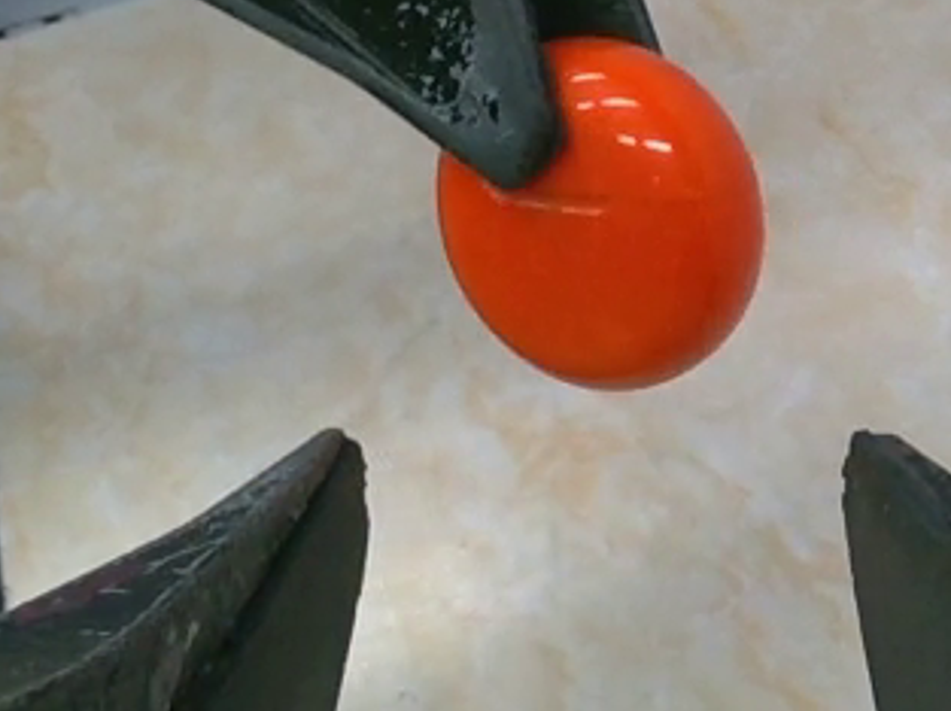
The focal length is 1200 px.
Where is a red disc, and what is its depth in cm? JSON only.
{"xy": [618, 268], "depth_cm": 15.3}
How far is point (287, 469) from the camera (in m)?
0.130
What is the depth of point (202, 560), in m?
0.100
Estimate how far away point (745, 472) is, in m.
0.458
